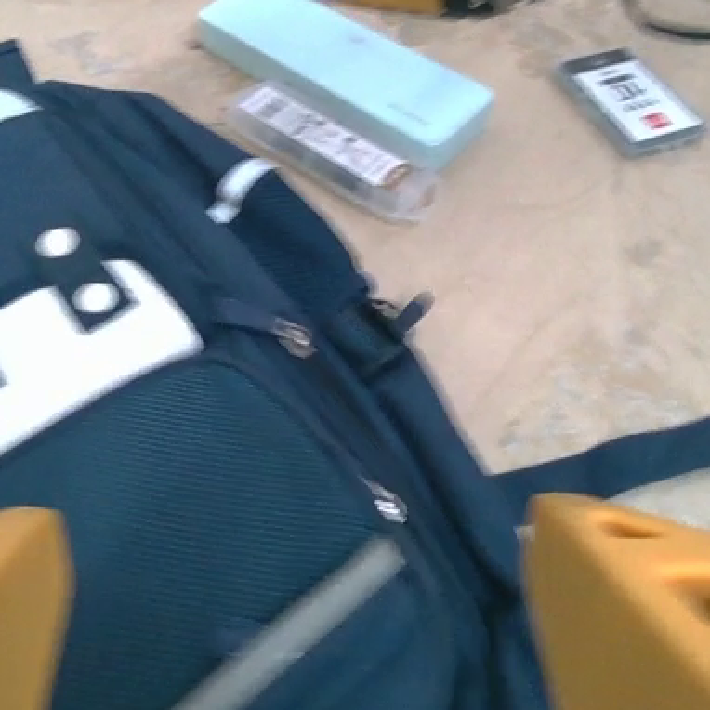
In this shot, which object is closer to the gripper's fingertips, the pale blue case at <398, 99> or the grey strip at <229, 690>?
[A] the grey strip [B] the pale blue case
[A]

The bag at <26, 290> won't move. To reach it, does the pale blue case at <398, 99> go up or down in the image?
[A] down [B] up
[A]

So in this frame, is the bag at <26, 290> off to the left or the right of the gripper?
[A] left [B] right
[A]

